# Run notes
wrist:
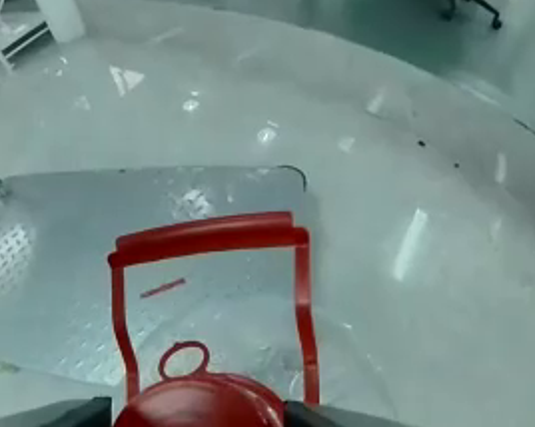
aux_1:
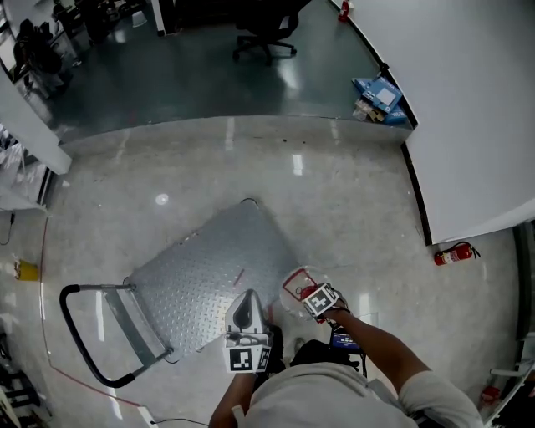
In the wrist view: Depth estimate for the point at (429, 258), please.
About 38.9 in.
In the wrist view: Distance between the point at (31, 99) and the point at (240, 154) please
About 55.0 in apart.
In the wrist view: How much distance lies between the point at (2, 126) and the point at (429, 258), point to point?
I'd say 85.3 in.
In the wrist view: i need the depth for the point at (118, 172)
It's roughly 34.7 in from the lens.
